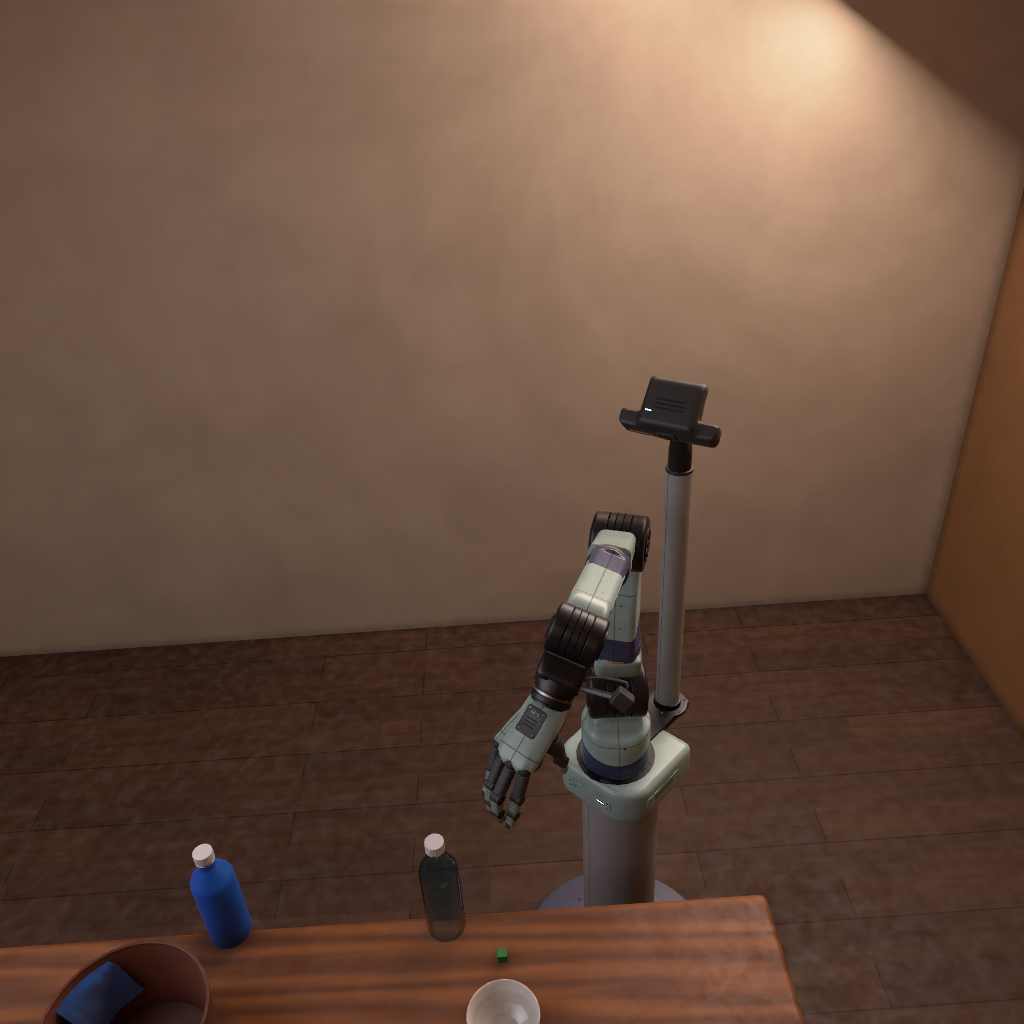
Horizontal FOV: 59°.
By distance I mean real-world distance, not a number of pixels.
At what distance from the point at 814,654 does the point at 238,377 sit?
222.6cm

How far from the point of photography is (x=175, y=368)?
9.585 feet

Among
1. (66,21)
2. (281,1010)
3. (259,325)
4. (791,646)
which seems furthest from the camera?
(791,646)

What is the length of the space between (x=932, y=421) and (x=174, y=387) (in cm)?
255.6

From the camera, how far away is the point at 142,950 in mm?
1508

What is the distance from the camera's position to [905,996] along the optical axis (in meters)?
2.25

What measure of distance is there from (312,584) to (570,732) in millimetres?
1113

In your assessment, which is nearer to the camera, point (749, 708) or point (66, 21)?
point (66, 21)

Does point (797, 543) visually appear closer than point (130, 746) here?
No

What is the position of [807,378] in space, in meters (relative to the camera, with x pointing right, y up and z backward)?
(0.985, 0.445, -3.033)

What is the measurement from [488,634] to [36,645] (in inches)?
68.69

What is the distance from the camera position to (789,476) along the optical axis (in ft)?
10.62

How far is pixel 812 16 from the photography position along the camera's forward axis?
245.4 cm

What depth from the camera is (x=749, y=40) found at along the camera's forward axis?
2479 mm

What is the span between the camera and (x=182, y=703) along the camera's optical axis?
325.9 centimetres

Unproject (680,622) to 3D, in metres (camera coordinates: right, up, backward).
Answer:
(0.349, -0.229, -1.887)

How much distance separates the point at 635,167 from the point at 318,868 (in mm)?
2239

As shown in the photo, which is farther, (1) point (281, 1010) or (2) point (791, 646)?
(2) point (791, 646)

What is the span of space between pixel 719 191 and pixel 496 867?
2.08 m

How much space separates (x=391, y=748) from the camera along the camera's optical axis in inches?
119.13

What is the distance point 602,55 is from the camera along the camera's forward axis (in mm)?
2484

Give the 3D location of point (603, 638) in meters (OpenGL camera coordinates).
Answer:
(0.122, -0.169, -1.212)

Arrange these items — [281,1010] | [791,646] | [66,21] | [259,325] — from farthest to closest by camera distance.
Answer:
[791,646] > [259,325] > [66,21] > [281,1010]
